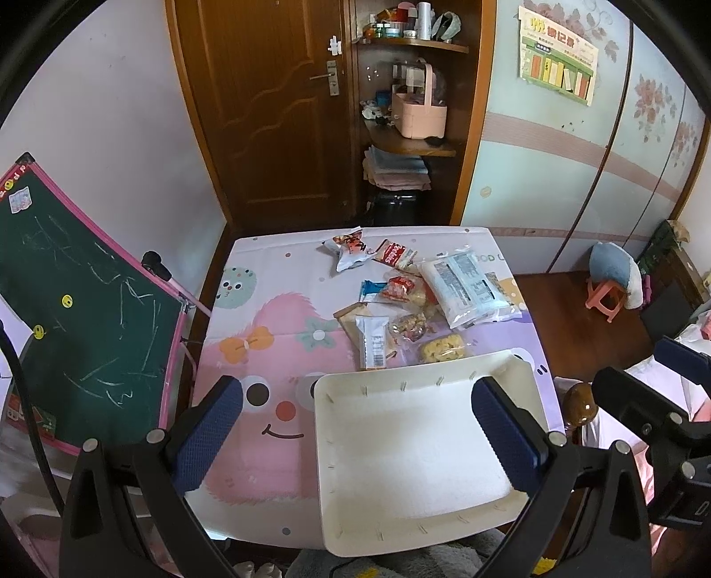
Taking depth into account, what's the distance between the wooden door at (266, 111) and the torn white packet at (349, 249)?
Estimated: 112.9 centimeters.
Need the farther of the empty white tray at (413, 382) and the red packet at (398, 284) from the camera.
the red packet
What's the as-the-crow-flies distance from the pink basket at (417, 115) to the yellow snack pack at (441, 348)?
Close to 86.4 centimeters.
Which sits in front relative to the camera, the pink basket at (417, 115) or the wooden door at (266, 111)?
It's the pink basket.
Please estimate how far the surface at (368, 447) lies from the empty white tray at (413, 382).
They're about 11.8 centimeters apart.
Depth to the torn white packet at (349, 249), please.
52.4 centimeters from the camera.
